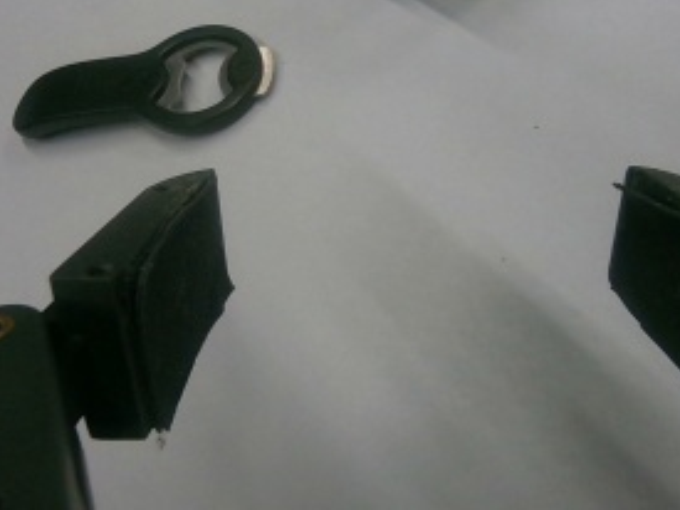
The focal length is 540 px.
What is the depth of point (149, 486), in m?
0.13
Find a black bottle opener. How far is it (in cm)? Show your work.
Position in the image: (97, 92)
Endpoints: (21, 133), (272, 59)
Span in pixels = sqrt((272 - 21)^2 + (133 - 59)^2) = 262 px
Physical span ≈ 9.4 cm
Distance from the camera = focal length * physical span / span in pixels = 540 * 9.4 / 262 = 19.4 cm
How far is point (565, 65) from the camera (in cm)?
16.4
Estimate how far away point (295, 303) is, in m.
0.15
